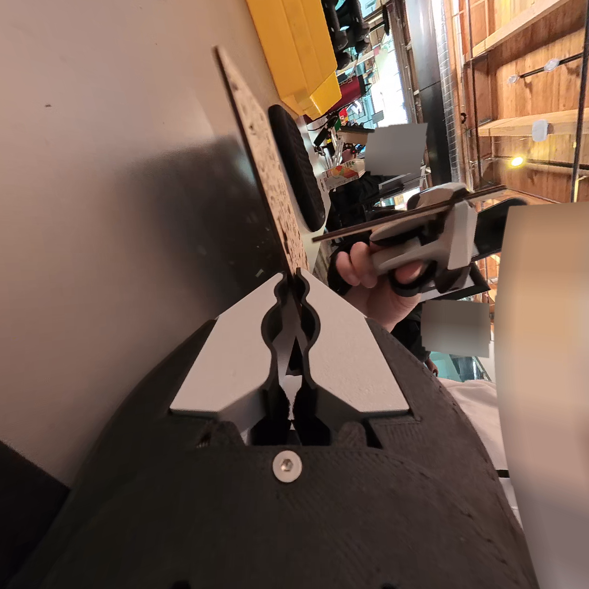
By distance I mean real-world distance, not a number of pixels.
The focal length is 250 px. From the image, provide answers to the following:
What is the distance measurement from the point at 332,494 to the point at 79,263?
0.308ft

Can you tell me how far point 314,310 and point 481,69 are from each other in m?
6.922

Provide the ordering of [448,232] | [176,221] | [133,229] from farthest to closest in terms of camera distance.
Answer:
[448,232] > [176,221] > [133,229]

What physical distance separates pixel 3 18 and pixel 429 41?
23.111 feet

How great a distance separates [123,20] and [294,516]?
21.1 cm

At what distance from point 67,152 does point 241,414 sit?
0.103 meters

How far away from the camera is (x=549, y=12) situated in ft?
9.226

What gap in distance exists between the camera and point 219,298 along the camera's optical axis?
13.8 centimetres

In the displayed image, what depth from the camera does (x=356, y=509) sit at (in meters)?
0.044

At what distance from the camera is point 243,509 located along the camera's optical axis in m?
0.045

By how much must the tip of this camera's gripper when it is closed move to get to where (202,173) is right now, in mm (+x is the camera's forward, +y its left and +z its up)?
(1, 57, 61)

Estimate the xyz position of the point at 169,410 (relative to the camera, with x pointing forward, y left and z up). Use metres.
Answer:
(0.065, 0.033, -0.031)

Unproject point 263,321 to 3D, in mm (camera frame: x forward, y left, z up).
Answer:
(94, 12, -10)

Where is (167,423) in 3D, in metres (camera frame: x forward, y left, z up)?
(0.062, 0.032, -0.032)

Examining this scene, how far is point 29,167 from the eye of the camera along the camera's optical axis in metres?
0.072

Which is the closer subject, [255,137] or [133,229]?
[133,229]

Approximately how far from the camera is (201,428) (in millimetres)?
61

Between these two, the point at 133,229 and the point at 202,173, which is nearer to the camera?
the point at 133,229

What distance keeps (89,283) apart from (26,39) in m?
0.082

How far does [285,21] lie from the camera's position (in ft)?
1.235

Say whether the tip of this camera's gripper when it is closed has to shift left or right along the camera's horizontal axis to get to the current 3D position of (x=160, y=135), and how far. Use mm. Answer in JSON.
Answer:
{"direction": "left", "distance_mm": 68}

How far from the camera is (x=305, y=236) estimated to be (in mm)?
353

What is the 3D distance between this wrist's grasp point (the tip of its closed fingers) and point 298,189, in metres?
0.246

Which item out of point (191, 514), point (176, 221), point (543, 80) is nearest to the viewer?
point (191, 514)

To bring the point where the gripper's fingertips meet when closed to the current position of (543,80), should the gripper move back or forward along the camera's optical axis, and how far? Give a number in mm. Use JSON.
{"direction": "forward", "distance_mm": 3345}

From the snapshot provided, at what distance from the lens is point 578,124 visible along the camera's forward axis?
2482 mm

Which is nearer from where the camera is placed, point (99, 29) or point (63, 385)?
point (63, 385)
